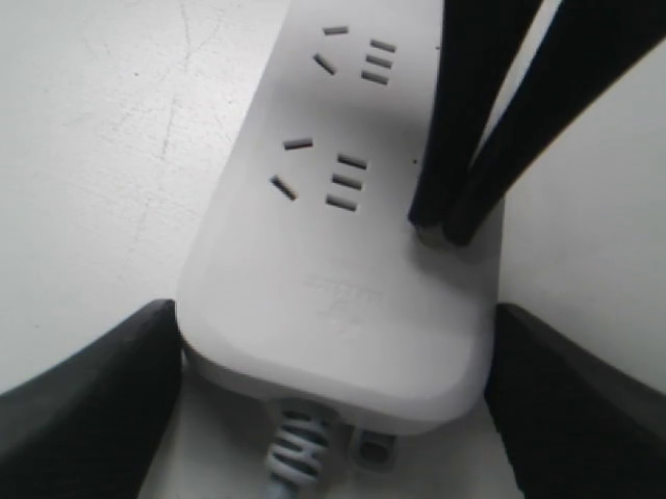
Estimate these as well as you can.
### What's the 3D distance the switch @ (429, 238) to the point at (340, 391) (inches)? Return JSON.
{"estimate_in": 1.5}

### I want to know how far the switch @ (429, 238) is from the camera. [inches] Return JSON.
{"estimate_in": 4.3}

### Is the camera more than 9 inches away from the point at (139, 279)? Return JSON.
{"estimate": false}

### what depth is the point at (318, 26) at
[inches] Return JSON.
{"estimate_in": 5.2}

### Which lies at a shorter distance from the camera: the point at (573, 96) or the point at (340, 391)? Return JSON.
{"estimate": "point at (573, 96)"}

### How distant is the point at (568, 98) from the point at (318, 26) (inches)? Return JSON.
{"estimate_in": 3.2}

